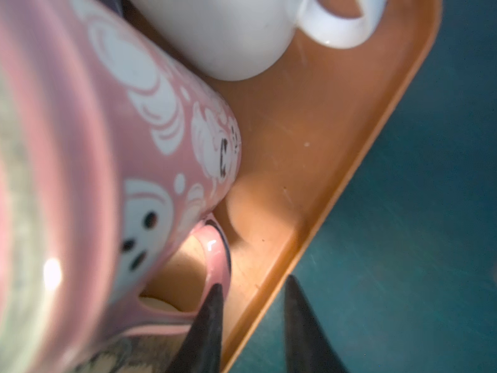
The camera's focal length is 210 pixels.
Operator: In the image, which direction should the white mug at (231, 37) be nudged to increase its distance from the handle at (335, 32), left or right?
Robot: left
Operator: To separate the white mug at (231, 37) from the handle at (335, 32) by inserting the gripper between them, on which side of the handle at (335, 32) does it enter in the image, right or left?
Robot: left
